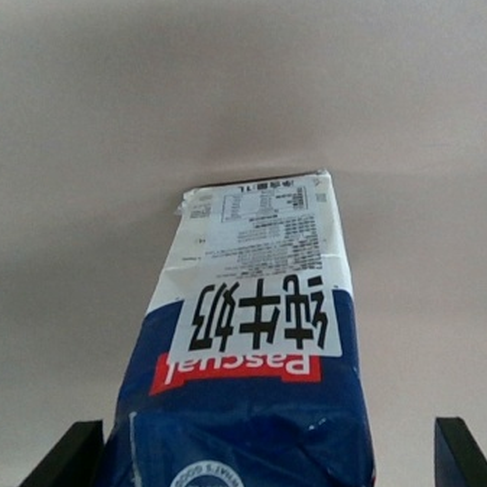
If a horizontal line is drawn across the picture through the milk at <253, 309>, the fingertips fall below it.
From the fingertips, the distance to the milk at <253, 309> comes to 3.5 cm.
